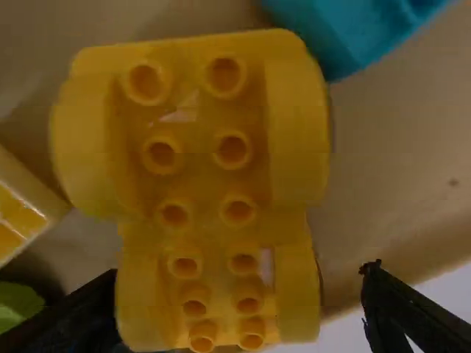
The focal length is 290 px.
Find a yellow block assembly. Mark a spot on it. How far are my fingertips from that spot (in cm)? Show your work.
Where the fingertips would meet: pixel (243, 283), depth ≈ 9.5 cm
Yellow block assembly: pixel (192, 140), depth ≈ 6.4 cm
Forward = object depth - fingertip depth = 6.4 - 9.5 = -3.1 cm
Right of the fingertips ≈ -1.1 cm
Down from the fingertips ≈ -4.3 cm
Distance = √(forward² + right² + down²) = √((-3.1)² + (-1.1)² + (-4.3)²) = 5.4 cm
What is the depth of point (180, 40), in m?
0.061
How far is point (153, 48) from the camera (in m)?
0.061
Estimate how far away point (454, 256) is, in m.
0.098
